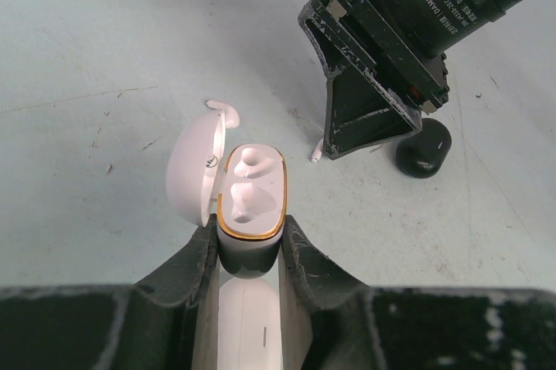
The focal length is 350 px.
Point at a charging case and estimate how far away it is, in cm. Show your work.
Pixel: (243, 183)
Edge pixels: (178, 140), (280, 237)
Apparent size = √((280 − 178)² + (237 − 140)²) = 141 px
Actual size ≈ 4.5 cm
Depth = focal length × actual size / apparent size = 350 × 4.5 / 141 = 11.2 cm
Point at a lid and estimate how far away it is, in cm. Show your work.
Pixel: (198, 150)
Edge pixels: (172, 152), (218, 166)
Apparent size = √((218 − 172)² + (166 − 152)²) = 48 px
Actual size ≈ 1.5 cm
Depth = focal length × actual size / apparent size = 350 × 1.5 / 48 = 10.9 cm
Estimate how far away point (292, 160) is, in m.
0.28
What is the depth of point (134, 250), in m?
0.21
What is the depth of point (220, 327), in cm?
18.3
